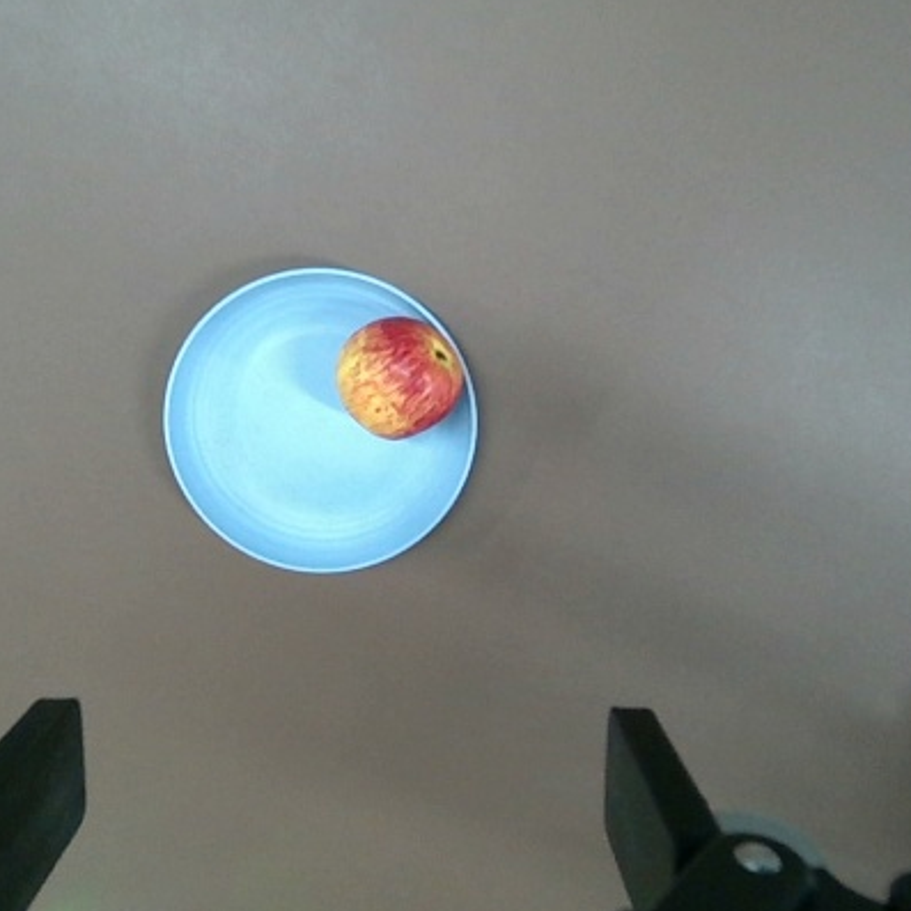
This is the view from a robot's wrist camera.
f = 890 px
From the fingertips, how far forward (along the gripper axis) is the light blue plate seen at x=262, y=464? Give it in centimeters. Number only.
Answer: 43.0
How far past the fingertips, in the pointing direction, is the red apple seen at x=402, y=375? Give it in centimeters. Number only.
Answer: 35.2
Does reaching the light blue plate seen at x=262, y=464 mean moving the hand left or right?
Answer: left
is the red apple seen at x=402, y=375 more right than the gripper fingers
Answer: Yes
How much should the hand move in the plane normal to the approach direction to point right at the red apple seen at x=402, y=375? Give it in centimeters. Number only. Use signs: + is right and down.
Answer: 1.0, -5.9
